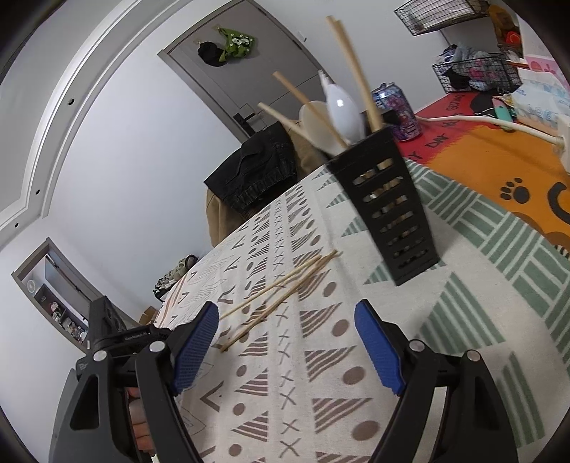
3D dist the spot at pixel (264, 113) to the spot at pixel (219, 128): 0.4 m.
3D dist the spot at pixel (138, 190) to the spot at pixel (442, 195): 2.1 m.
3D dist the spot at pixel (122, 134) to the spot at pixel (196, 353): 2.1 m.
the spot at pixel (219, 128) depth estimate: 1.5 m.
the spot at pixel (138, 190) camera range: 1.6 m.
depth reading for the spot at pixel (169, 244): 1.9 m.
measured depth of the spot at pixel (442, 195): 0.2 m.
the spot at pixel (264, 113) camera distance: 1.5 m.
